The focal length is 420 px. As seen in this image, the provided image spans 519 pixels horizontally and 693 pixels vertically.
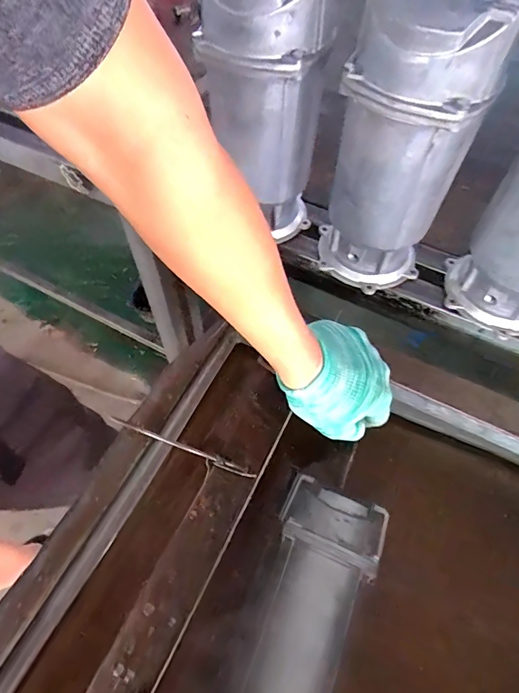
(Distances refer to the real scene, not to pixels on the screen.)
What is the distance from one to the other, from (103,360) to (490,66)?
1.403 meters

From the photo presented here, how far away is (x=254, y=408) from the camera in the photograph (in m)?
0.592

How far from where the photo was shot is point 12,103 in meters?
0.186

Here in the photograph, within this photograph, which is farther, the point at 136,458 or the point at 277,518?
the point at 277,518

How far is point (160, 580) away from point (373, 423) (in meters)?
0.245

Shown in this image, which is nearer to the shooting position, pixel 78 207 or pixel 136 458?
pixel 136 458

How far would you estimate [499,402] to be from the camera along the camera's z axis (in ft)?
1.512

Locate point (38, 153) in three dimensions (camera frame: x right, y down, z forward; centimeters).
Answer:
(-38.2, -33.5, 69.8)

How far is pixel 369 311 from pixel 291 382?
25.1 centimetres

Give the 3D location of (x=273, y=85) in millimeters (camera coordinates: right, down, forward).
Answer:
(13, -248, 384)

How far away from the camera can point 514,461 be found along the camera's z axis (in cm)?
49.0

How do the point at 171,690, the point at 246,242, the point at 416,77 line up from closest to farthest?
1. the point at 246,242
2. the point at 416,77
3. the point at 171,690

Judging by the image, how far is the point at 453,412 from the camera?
46.7 centimetres

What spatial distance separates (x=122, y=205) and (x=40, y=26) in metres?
0.101

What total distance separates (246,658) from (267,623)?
0.116ft

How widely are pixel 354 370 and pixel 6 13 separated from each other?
33.8cm

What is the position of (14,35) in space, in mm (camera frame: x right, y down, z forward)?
(-100, -126, 161)

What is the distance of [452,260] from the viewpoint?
0.545 metres

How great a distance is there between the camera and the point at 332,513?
0.487 meters

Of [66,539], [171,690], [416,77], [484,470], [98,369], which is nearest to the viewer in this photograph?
[416,77]

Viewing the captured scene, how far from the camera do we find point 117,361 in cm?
146.7

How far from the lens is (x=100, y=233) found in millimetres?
1635

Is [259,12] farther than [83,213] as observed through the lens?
No
